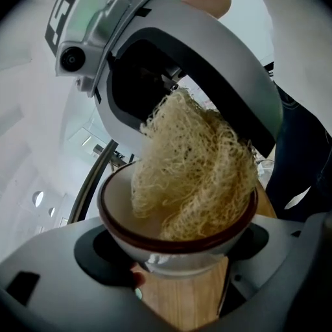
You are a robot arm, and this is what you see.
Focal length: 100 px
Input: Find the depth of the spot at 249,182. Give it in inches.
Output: The camera is 1.7 in from the spot at 249,182.
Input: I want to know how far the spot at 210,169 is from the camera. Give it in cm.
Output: The camera is 4.8 cm from the spot at 210,169.
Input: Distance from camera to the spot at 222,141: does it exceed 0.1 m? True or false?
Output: False.
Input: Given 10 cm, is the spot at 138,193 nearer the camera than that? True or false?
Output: True.
